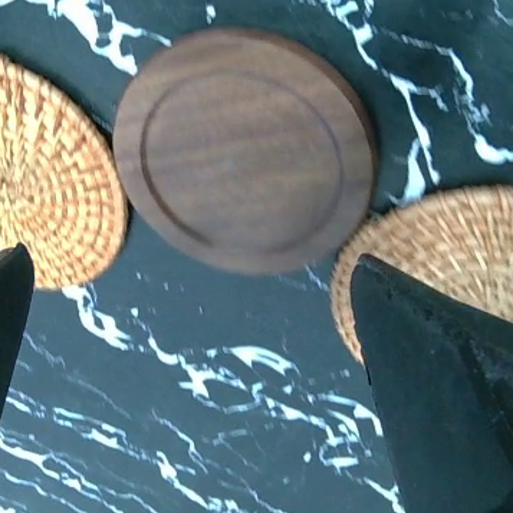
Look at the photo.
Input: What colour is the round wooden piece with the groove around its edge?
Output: It is dark brown.
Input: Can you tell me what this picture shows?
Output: A round wooden disc lies between two woven round mats on a dark surface with white marble-like veins, with black gripper fingers showing at the left and right edges.
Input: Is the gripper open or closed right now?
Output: It is open.
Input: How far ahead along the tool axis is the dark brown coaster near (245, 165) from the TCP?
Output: ~45 millimetres.
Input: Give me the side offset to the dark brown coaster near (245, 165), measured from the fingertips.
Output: 18 millimetres to the right.
